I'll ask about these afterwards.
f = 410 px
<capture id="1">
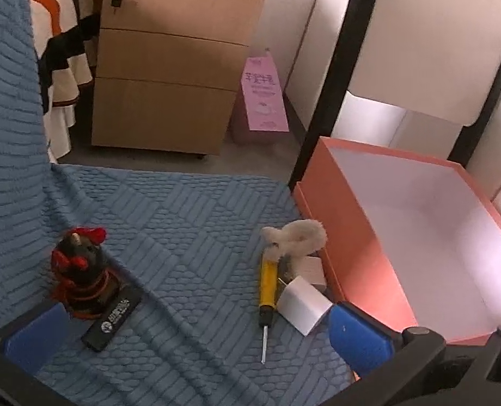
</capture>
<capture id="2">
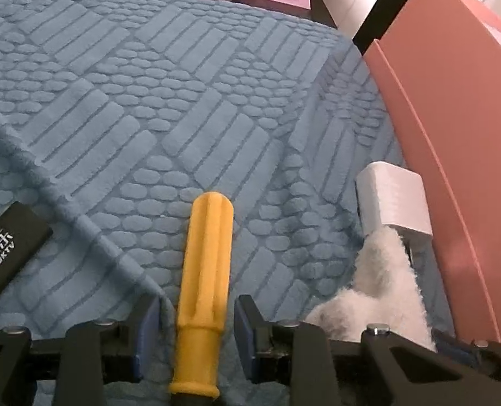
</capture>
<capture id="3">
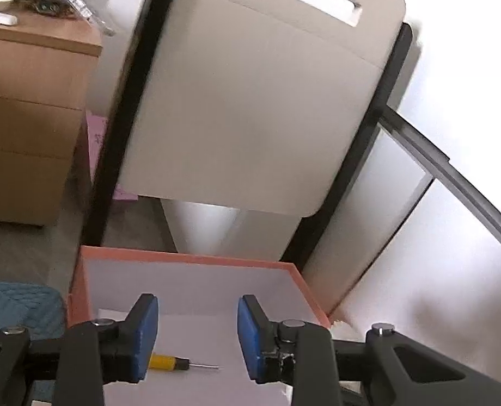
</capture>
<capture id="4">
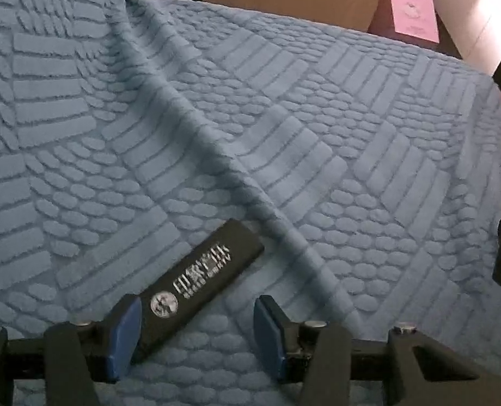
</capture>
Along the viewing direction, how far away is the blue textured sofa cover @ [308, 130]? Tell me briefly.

Depth: 259 millimeters.

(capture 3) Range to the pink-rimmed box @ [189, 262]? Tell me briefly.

517 millimeters or so.

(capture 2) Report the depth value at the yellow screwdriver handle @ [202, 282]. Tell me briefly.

About 159 millimeters from the camera.

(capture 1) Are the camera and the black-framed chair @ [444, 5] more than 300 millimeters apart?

yes

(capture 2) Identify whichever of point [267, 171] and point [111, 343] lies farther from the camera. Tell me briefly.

Looks like point [267, 171].

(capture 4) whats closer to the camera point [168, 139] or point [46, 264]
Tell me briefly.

Point [46, 264], I think.

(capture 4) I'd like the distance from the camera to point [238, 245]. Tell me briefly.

Estimated at 199 millimeters.

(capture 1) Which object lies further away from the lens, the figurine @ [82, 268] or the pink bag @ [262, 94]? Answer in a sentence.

The more distant is the pink bag.

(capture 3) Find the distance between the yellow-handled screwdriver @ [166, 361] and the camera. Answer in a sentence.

It's 475 millimeters away.

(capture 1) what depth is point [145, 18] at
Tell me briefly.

Looks like 939 millimeters.

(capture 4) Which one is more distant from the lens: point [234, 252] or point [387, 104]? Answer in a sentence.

Point [387, 104] is farther.

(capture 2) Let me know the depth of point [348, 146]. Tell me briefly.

About 269 millimeters from the camera.

